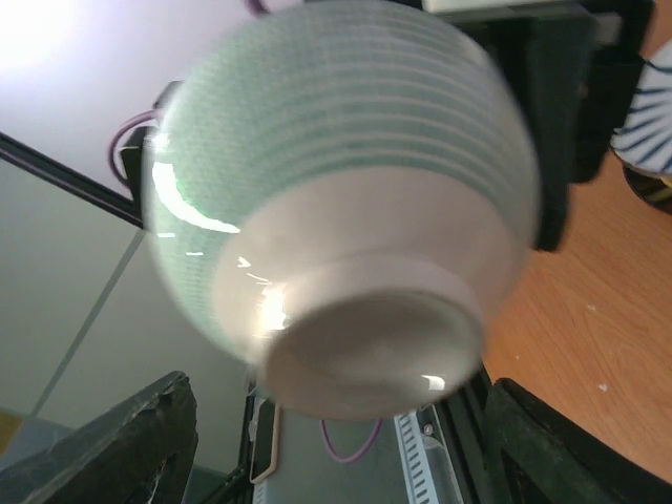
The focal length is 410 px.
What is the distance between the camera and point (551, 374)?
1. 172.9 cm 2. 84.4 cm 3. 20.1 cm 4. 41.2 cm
4.
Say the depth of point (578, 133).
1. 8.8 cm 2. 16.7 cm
2.
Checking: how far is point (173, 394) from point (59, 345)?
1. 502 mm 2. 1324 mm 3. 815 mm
2.
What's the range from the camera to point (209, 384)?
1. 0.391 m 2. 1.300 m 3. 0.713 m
2.
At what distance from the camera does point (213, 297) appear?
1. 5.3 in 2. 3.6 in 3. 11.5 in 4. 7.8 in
2.
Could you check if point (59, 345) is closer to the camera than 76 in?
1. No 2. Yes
2.
